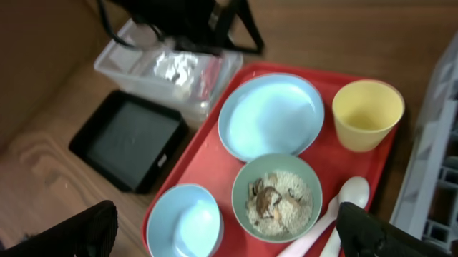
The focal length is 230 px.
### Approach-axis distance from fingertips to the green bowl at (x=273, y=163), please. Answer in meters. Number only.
0.226

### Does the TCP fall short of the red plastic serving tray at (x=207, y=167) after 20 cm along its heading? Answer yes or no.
Yes.

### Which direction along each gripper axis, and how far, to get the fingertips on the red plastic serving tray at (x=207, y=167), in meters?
0.036 to the left, then 0.168 down, then 0.281 forward

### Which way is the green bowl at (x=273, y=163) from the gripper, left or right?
right

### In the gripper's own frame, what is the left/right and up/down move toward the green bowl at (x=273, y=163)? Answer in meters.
0.069 to the right, then 0.123 down

